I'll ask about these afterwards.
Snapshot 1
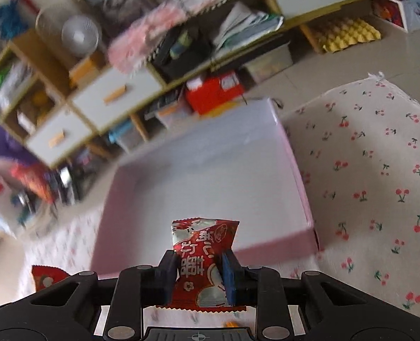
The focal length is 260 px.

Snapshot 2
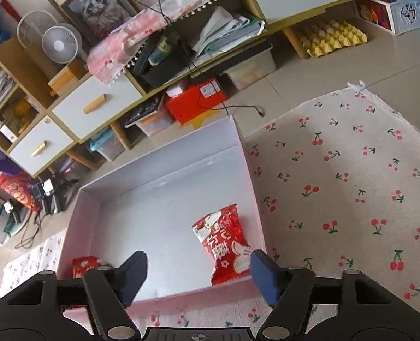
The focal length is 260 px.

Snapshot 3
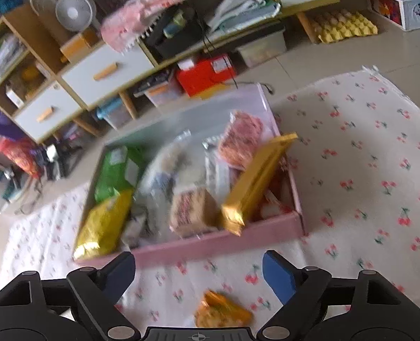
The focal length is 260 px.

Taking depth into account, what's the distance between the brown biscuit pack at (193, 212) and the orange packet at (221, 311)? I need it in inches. Around 3.5 inches.
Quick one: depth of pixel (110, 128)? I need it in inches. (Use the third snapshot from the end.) That's 46.6 inches.
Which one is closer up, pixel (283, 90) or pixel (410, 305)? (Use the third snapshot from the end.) Pixel (410, 305) is nearer the lens.
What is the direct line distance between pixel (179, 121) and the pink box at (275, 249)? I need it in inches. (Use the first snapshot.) Around 40.3 inches.
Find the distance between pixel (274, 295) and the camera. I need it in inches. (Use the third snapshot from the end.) Somewhere near 2.9 inches.
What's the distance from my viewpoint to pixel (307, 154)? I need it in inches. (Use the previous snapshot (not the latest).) 10.6 inches or so.
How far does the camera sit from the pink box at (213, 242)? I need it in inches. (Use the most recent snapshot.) It's about 8.6 inches away.
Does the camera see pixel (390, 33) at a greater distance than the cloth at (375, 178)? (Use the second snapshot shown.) Yes
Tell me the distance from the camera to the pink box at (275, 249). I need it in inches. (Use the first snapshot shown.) 7.9 inches.
